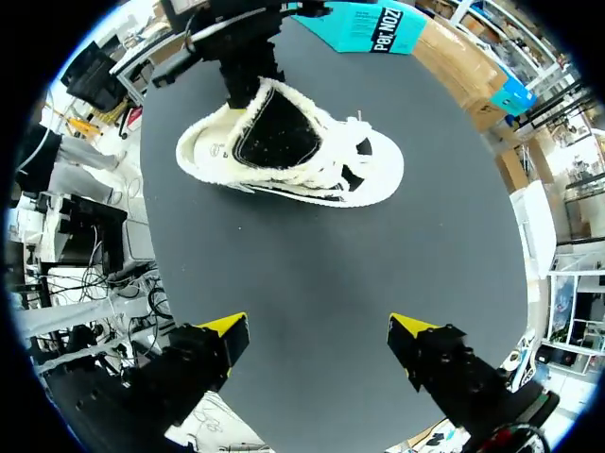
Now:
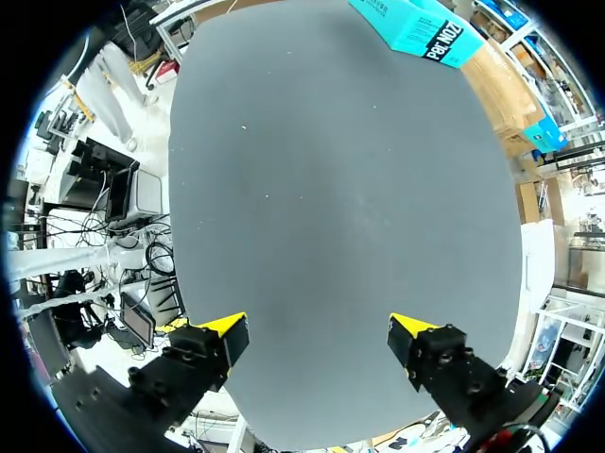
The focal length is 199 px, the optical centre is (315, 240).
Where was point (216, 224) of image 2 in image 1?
[200, 262]
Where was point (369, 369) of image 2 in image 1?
[381, 376]
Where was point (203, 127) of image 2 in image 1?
[172, 171]
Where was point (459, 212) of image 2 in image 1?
[441, 198]
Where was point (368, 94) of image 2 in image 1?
[322, 103]
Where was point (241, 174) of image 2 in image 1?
[213, 209]
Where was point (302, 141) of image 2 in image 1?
hidden
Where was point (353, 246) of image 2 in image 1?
[335, 259]
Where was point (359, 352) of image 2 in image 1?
[367, 362]
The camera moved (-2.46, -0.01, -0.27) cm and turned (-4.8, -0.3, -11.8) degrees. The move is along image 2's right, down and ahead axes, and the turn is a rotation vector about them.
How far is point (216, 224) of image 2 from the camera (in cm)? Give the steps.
Same point in image 1: (200, 262)
Lens distortion: too large to triangulate
Depth by eye ≈ 23.8 cm
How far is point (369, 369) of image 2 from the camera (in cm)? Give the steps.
Same point in image 1: (381, 376)
Lens distortion: too large to triangulate
Depth by eye ≈ 25.4 cm
